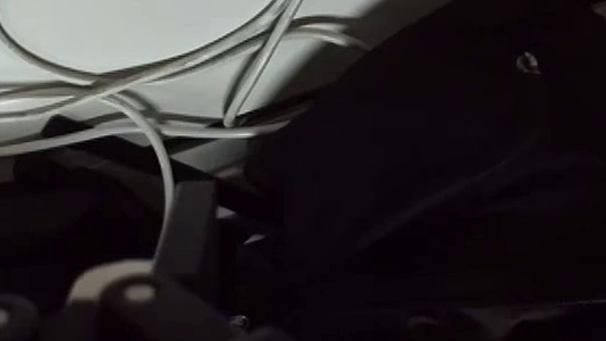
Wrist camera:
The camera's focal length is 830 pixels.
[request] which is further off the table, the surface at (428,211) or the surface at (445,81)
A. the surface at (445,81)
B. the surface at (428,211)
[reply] B
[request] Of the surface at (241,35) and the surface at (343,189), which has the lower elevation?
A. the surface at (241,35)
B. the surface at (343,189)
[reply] A
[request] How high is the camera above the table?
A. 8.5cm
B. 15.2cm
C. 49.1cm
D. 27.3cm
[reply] C
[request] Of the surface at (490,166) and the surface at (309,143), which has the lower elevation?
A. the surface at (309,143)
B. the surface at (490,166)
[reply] A
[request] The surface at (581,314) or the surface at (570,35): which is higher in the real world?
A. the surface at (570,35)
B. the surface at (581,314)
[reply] B
